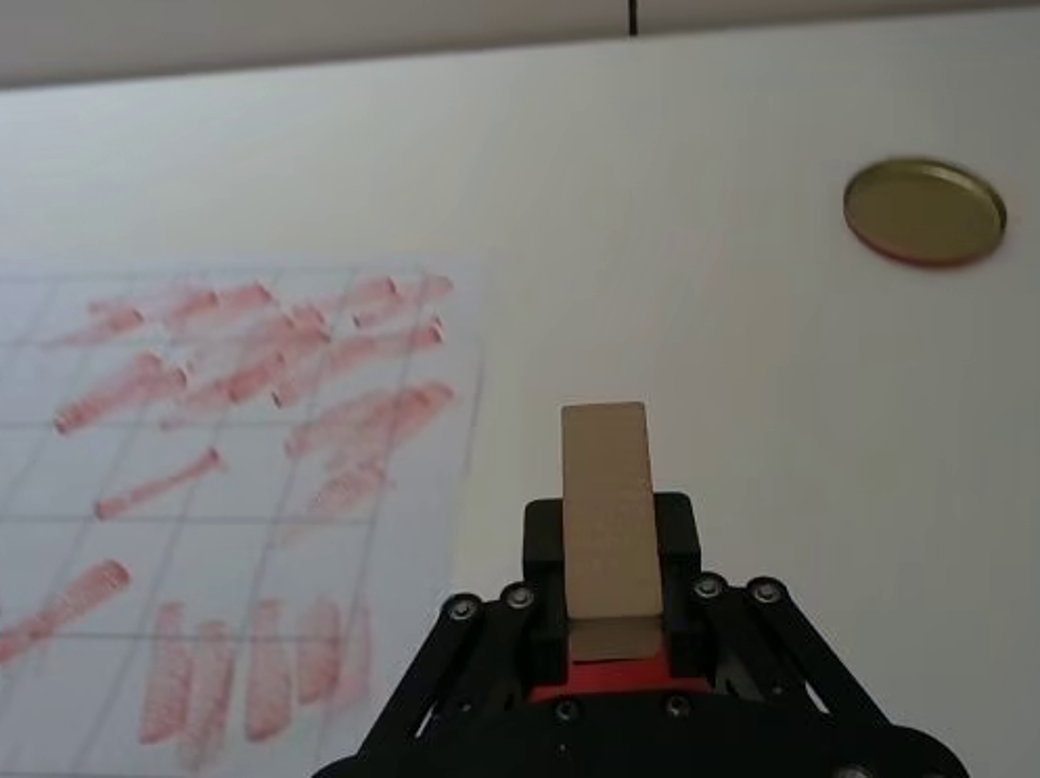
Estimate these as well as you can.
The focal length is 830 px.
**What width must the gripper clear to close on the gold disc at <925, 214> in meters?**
0.066 m.

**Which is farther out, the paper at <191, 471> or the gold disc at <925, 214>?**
The gold disc.

